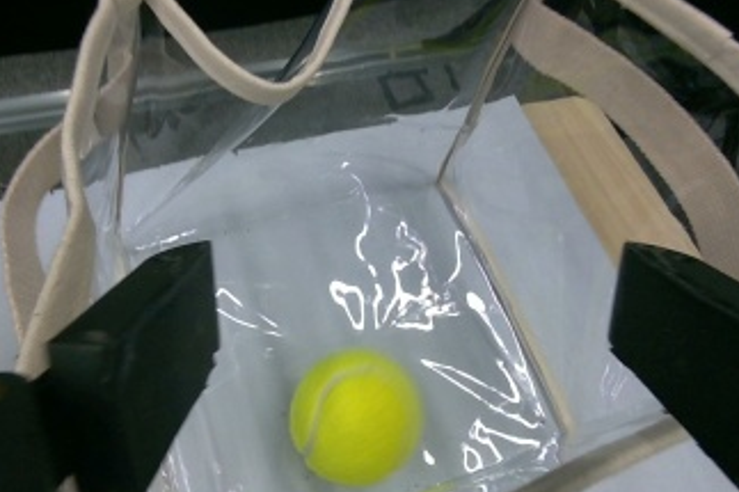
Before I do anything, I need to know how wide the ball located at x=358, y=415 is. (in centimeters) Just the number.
6.9
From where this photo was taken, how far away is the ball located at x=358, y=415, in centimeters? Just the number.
24.7
